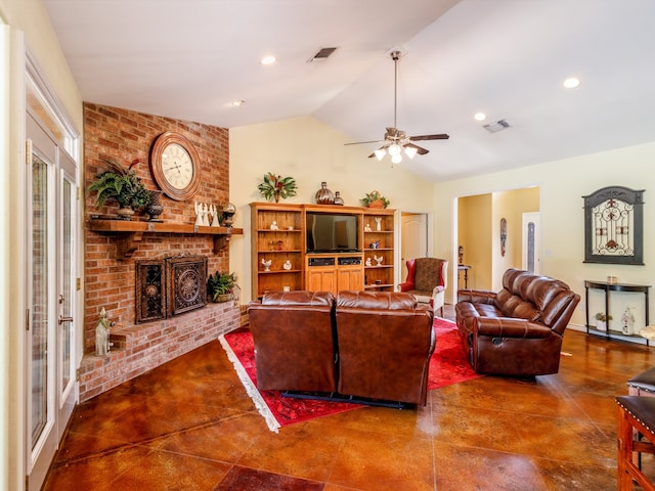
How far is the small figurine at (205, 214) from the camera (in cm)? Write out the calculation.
Edges: (203, 203), (206, 226)
Real span ~ 32.8 cm
Span in pixels = sqrt((206 - 203)**2 + (226 - 203)**2) = 23 px
Focal length ~ 330 px
Depth = focal length * real span / span in pixels = 330 * 32.8 / 23 = 470.6 cm
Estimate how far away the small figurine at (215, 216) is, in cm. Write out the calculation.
Edges: (213, 204), (215, 227)
Real span ~ 33.8 cm
Span in pixels = sqrt((215 - 213)**2 + (227 - 204)**2) = 23 px
Depth = focal length * real span / span in pixels = 330 * 33.8 / 23 = 485.0 cm
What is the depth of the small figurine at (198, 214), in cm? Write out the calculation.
Edges: (197, 201), (198, 225)
Real span ~ 33.6 cm
Span in pixels = sqrt((198 - 197)**2 + (225 - 201)**2) = 24 px
Depth = focal length * real span / span in pixels = 330 * 33.6 / 24 = 462.0 cm
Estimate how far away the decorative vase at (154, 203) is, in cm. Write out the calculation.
Edges: (159, 191), (151, 220)
Real span ~ 34.1 cm
Span in pixels = sqrt((159 - 151)**2 + (220 - 191)**2) = 30 px
Depth = focal length * real span / span in pixels = 330 * 34.1 / 30 = 375.1 cm
